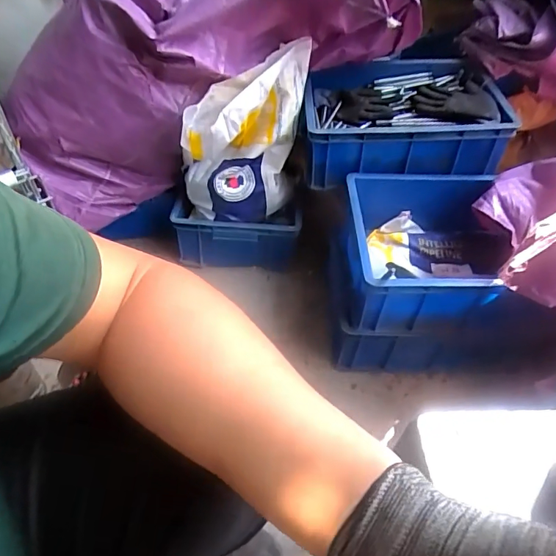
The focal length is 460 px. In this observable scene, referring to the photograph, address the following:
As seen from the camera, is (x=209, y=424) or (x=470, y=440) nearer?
(x=209, y=424)

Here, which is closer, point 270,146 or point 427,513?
point 427,513

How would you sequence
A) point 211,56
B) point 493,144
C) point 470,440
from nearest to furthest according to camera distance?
point 470,440
point 211,56
point 493,144

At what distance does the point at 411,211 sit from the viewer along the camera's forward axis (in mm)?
976

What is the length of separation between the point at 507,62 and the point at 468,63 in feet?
0.338

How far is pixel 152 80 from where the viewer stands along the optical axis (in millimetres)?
833

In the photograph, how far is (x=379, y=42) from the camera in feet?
2.941

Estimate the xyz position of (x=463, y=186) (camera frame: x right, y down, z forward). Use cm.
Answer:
(38.0, -18.8, 93.8)

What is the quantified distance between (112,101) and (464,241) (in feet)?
2.507

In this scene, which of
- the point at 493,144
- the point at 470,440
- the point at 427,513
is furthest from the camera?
the point at 493,144

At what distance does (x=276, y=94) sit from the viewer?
34.90 inches

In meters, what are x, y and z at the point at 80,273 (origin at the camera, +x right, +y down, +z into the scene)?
(-0.130, -0.003, 0.297)

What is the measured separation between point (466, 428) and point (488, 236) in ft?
2.085

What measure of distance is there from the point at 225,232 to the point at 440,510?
860 millimetres

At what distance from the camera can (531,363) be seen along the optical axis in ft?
2.698

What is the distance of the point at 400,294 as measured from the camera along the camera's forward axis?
0.761 m

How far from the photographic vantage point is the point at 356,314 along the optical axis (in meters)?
0.827

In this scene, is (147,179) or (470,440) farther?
(147,179)

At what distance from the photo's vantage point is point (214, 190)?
3.214 ft

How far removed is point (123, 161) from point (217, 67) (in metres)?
0.279

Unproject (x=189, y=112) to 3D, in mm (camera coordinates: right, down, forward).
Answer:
(-154, -290, 786)

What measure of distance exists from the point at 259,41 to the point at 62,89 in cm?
40.6

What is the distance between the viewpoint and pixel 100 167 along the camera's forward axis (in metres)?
0.955
